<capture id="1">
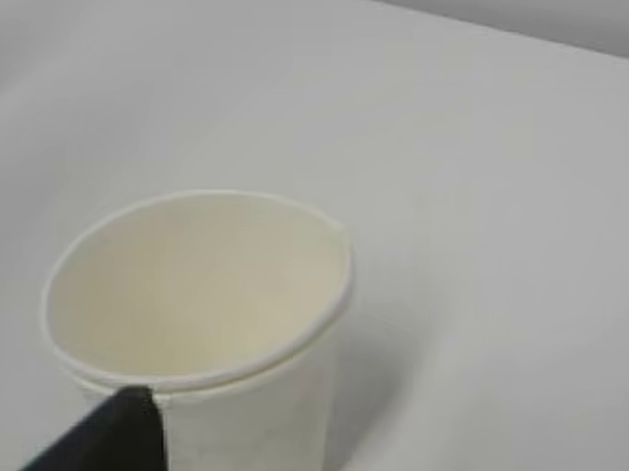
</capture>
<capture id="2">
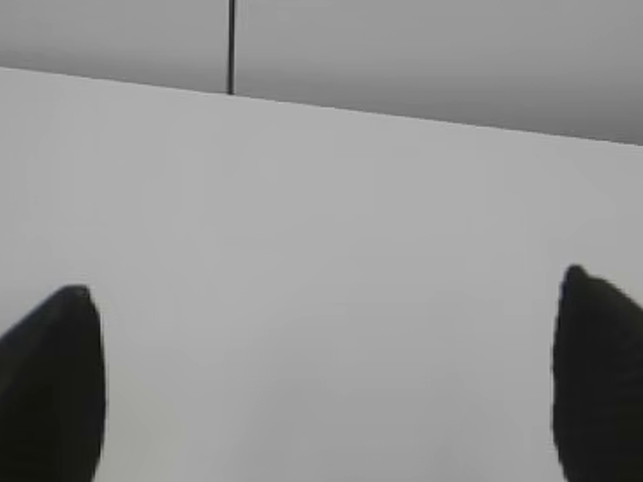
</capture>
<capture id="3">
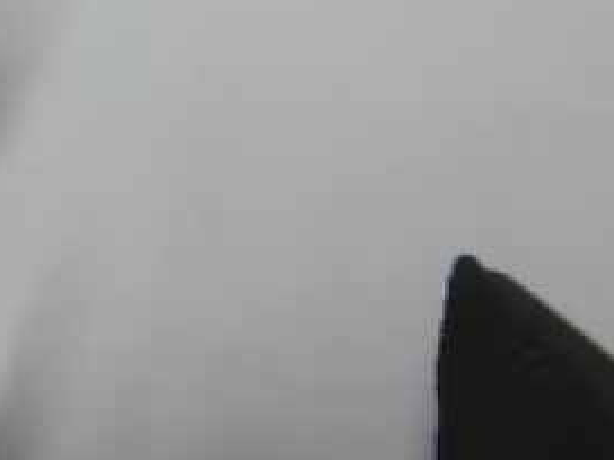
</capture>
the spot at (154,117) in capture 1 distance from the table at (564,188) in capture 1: 196 millimetres.
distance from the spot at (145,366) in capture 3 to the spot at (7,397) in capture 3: 24 millimetres.
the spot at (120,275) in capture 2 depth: 440 millimetres.
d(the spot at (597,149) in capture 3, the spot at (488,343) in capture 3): 126 millimetres.
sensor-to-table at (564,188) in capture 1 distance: 402 millimetres.
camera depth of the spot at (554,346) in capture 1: 329 millimetres.
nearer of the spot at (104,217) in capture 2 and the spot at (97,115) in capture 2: The spot at (104,217) in capture 2.
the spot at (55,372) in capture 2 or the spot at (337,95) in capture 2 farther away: The spot at (337,95) in capture 2.
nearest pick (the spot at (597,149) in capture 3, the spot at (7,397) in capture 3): The spot at (7,397) in capture 3.
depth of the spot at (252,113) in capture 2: 562 millimetres.
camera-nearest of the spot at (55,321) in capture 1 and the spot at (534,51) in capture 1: The spot at (55,321) in capture 1.
